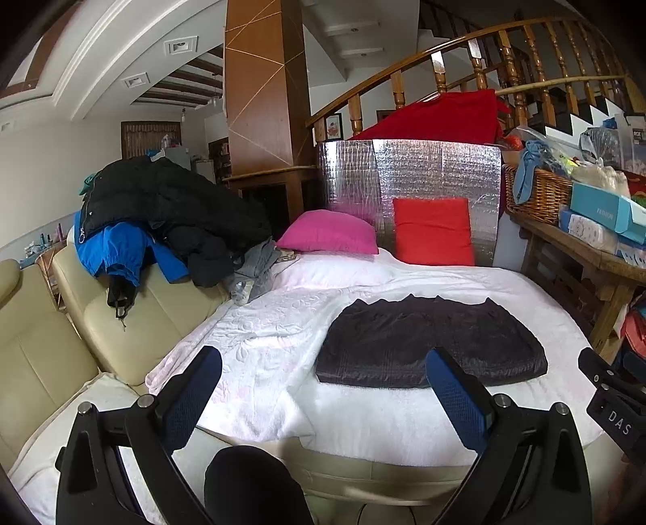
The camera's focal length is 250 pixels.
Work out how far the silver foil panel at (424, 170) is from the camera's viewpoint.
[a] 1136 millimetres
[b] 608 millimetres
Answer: a
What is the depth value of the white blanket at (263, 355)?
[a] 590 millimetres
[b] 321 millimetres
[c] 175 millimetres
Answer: a
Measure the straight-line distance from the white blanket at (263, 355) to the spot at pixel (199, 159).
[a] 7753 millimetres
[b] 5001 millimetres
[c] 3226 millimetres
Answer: b
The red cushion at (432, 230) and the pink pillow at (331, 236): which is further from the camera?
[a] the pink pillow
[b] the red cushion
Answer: b
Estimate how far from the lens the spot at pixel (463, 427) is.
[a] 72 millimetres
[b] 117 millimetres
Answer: a
